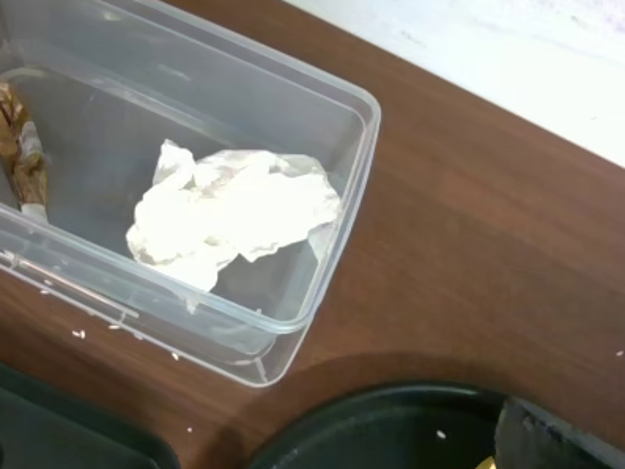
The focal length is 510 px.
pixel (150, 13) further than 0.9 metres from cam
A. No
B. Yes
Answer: A.
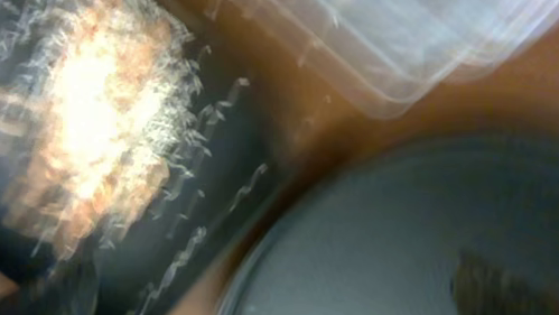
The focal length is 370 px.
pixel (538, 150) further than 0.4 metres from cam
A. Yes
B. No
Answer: B.
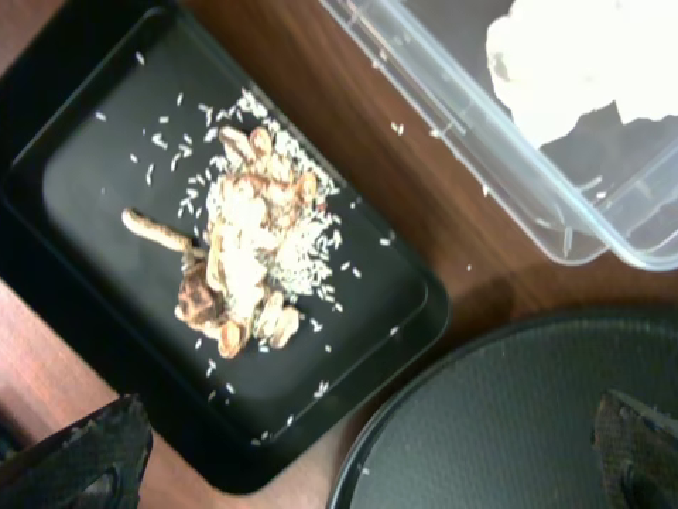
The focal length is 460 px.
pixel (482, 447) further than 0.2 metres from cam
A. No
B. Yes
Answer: B.
